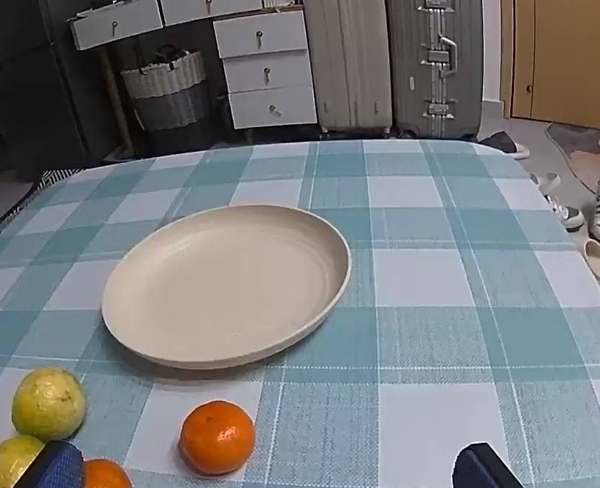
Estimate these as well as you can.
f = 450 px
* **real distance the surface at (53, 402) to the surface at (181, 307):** 13.1 cm
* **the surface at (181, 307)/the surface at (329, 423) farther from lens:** the surface at (181, 307)
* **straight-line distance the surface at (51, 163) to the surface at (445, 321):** 211.9 cm
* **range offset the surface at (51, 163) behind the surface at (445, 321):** 161.2 cm
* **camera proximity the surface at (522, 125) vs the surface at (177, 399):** the surface at (177, 399)
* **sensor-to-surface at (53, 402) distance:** 22.6 cm
